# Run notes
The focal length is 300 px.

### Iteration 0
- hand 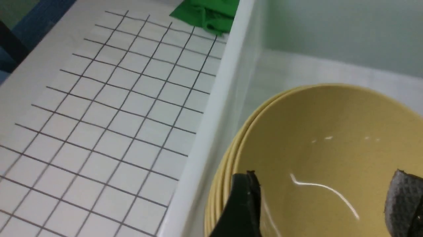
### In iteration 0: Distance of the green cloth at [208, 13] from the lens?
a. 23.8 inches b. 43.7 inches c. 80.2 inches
a


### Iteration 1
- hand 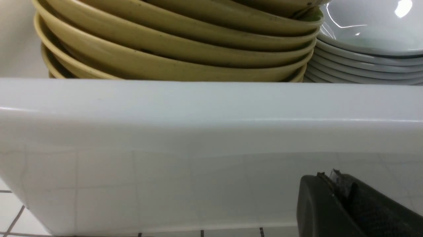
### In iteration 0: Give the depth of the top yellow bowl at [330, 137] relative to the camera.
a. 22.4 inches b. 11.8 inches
b

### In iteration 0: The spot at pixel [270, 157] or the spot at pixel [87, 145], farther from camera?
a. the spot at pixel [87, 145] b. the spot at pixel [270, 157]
a

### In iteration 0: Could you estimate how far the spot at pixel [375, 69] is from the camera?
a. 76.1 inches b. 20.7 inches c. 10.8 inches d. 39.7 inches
b

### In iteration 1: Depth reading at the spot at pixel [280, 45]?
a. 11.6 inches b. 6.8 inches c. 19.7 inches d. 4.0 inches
b

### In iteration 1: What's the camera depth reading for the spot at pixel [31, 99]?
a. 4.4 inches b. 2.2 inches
a

